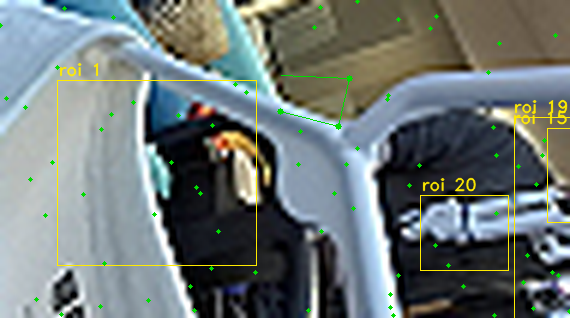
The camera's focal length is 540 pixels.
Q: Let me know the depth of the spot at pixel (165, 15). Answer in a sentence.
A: The distance between the lens and the spot at pixel (165, 15) is 1562 millimeters.
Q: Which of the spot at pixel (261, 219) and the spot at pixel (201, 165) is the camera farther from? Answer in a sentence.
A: Comparing the spot at pixel (201, 165) and the spot at pixel (261, 219), the more distant object is the spot at pixel (201, 165).
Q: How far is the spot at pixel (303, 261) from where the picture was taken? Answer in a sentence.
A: The z-distance from the camera to the spot at pixel (303, 261) is 601 millimeters.
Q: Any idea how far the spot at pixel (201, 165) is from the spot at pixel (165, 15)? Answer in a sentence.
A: distance from the spot at pixel (201, 165) to the spot at pixel (165, 15) is roughly 871 millimeters
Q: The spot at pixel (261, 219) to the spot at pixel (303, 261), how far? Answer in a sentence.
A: Going straight from the spot at pixel (261, 219) to the spot at pixel (303, 261) covers 80 millimeters.
